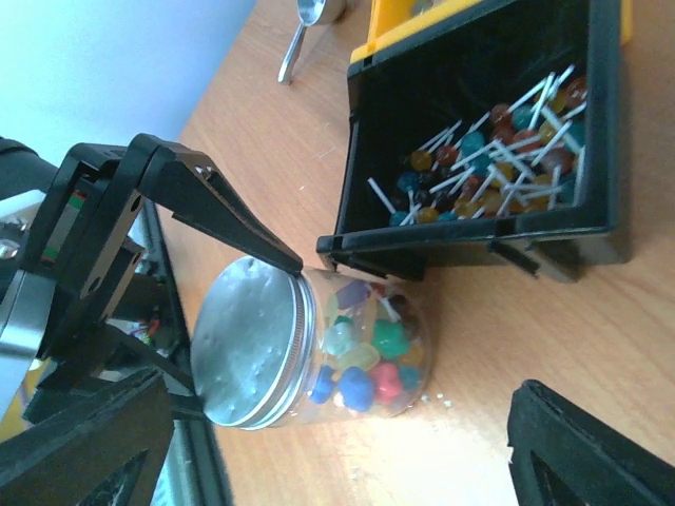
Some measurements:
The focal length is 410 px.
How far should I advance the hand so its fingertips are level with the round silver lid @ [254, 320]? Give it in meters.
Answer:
0.088 m
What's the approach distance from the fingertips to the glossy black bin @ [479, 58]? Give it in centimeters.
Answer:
17.3 cm
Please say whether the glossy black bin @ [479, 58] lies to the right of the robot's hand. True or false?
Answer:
true
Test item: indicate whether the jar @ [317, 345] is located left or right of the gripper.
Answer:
left
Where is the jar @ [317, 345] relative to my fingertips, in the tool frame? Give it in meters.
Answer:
0.011 m to the left / 0.044 m down / 0.075 m forward
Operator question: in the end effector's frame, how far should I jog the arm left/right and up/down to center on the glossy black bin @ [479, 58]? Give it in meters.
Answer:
0.072 m to the right / 0.070 m up
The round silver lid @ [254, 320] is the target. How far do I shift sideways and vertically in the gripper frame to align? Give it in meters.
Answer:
0.042 m to the left / 0.041 m down
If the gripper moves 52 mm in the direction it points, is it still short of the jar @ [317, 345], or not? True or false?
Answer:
true
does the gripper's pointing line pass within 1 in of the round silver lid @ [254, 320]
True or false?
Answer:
false
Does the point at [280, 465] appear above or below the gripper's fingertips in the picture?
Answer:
below
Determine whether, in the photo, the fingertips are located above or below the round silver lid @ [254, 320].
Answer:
below
